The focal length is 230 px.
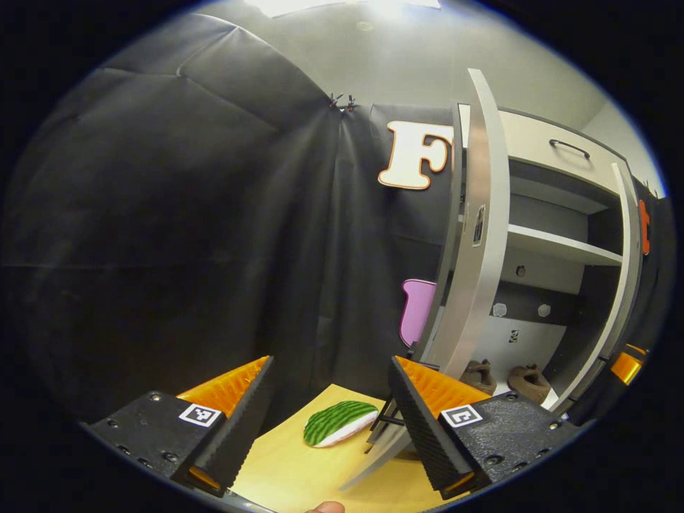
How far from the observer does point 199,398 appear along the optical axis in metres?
0.07

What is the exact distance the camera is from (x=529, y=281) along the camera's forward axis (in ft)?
1.64

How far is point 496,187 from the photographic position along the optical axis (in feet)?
0.41

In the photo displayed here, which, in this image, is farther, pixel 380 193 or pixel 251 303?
pixel 380 193

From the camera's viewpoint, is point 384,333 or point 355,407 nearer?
point 355,407

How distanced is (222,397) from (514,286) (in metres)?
0.71

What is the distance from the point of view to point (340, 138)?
0.82 m

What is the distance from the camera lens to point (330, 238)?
855 millimetres

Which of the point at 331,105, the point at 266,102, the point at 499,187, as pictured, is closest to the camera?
the point at 499,187

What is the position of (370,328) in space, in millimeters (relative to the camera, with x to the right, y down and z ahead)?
(109, 310, 828)

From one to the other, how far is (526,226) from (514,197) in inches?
3.88

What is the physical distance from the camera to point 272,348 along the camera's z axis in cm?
67.8

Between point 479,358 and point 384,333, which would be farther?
point 384,333

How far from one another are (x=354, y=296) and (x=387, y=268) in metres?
0.18

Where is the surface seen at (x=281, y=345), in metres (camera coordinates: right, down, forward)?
(-0.212, 0.354, 0.724)

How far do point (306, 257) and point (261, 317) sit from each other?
0.28 meters

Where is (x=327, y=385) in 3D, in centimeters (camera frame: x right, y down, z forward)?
(-6.0, 65.8, 87.6)

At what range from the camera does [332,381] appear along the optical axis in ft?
2.90

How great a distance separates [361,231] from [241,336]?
572 millimetres

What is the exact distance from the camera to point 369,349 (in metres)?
0.83

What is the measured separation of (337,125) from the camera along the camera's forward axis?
0.79m

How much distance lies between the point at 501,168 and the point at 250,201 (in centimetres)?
51.9

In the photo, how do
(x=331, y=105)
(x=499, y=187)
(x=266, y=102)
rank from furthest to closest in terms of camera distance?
(x=331, y=105) → (x=266, y=102) → (x=499, y=187)
